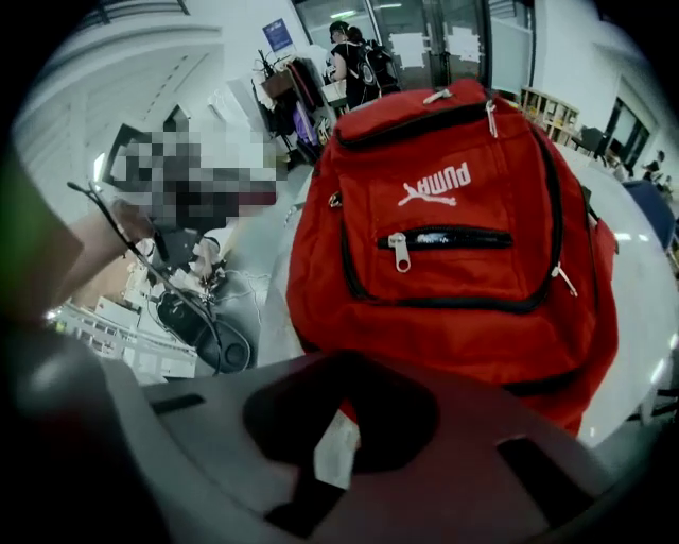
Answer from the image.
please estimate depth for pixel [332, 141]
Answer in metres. 0.211
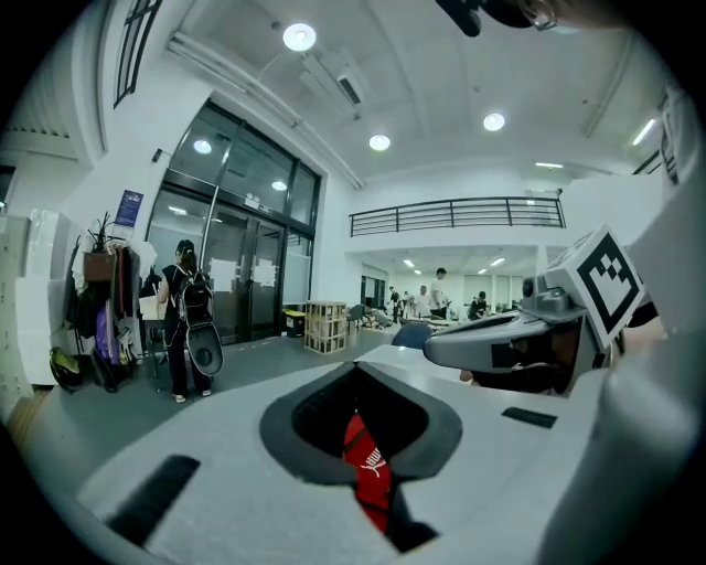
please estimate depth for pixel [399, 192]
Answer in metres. 4.592
